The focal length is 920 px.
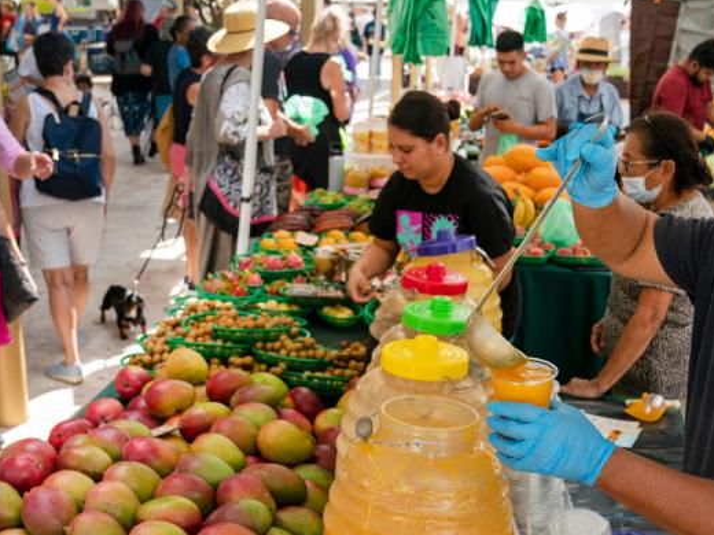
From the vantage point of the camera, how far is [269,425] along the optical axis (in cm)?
254

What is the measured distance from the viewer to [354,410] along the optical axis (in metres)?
2.02

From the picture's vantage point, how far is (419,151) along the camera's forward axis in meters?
3.79

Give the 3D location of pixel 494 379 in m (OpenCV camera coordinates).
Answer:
(0.31, 0.25, 2.07)

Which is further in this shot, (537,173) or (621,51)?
(621,51)

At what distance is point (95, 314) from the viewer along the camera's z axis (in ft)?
24.7

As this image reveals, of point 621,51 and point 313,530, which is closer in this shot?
point 313,530

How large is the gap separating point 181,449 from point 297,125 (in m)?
4.61

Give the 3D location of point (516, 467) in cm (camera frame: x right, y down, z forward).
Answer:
(30, 38, 174)

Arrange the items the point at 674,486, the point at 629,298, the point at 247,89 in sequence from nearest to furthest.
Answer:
the point at 674,486, the point at 629,298, the point at 247,89

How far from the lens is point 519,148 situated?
661cm

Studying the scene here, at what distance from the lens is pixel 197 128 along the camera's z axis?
625 cm

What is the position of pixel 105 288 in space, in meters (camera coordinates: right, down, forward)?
(-2.27, 0.19, 8.20)

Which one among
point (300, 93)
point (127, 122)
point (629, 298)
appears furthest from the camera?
point (127, 122)

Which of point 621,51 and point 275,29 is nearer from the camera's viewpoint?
point 275,29

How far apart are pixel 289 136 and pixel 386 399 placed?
17.1ft

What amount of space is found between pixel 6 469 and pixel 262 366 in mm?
1271

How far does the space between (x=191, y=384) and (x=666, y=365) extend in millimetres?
2218

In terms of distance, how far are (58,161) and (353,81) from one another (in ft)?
26.8

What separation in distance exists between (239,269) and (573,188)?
2.62m

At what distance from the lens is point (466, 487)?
5.49 feet

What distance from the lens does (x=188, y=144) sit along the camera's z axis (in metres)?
6.38

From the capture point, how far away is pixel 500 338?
2.15 m
